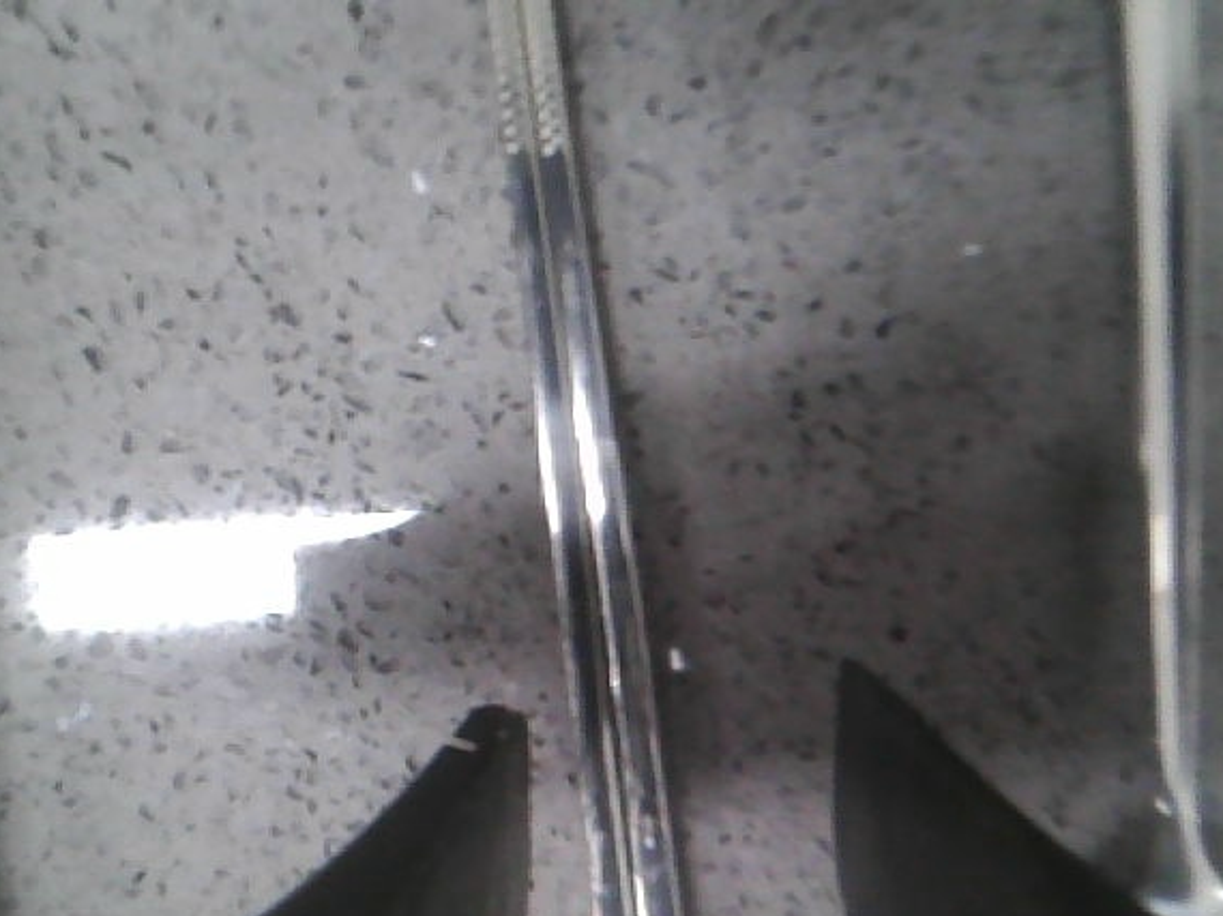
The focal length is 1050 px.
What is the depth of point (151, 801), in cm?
14.5
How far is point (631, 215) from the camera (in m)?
0.133
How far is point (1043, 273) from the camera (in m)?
0.136
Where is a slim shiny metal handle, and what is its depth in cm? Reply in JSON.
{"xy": [638, 902], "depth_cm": 15.0}
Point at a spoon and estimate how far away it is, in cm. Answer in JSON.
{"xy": [1185, 891], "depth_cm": 15.3}
